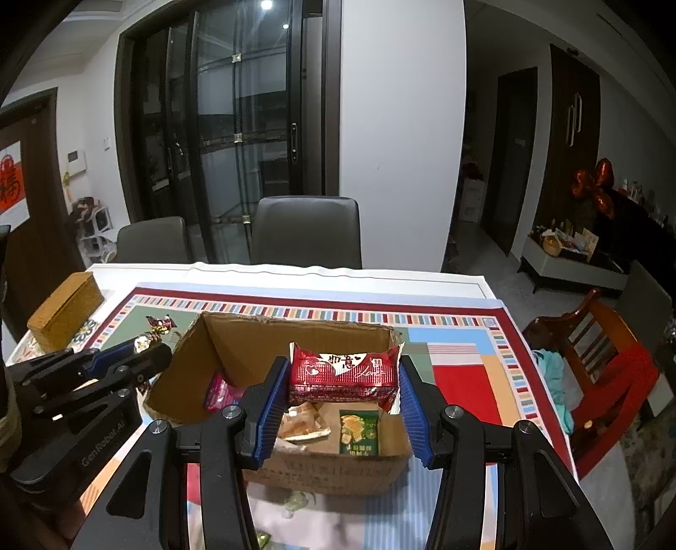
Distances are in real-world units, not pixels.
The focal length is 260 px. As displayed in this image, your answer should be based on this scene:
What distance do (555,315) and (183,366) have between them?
2330mm

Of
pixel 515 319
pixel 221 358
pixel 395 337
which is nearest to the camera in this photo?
pixel 395 337

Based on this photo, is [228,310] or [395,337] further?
[228,310]

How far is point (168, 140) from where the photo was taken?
1217mm

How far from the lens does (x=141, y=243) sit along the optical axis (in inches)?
28.90

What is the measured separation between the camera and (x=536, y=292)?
1844 millimetres

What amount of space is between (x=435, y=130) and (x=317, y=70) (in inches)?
26.27

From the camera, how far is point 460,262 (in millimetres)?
2229

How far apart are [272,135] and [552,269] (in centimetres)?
227.2

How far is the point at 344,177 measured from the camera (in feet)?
3.91

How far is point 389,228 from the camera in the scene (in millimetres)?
1320

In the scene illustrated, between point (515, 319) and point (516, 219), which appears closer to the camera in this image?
point (515, 319)

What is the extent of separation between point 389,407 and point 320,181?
4.483ft

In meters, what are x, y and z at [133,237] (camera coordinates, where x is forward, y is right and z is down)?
(0.729, -0.776, -0.199)

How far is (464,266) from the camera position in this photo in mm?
2153

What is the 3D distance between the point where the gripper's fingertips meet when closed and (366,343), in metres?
0.16

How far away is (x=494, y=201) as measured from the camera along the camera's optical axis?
9.008 feet

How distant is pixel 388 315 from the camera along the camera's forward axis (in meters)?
0.51

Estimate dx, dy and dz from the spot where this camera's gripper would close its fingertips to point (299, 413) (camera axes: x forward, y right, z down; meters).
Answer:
(0.166, -0.053, 0.114)

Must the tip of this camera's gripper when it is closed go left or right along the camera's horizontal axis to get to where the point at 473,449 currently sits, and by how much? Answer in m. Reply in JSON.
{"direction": "right", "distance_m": 0.035}

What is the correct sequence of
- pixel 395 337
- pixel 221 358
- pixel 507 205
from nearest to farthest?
pixel 395 337
pixel 221 358
pixel 507 205

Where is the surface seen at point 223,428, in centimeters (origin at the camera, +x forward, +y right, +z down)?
(6.3, -3.5, 4.0)

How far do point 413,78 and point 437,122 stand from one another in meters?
0.24

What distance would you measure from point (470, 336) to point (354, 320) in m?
0.23

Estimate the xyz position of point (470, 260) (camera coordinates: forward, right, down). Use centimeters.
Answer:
(226.4, 122.1, -29.0)

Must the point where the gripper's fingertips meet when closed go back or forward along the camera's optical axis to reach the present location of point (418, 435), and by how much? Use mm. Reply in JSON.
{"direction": "back", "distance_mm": 58}

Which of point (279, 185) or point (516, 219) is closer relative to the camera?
point (279, 185)
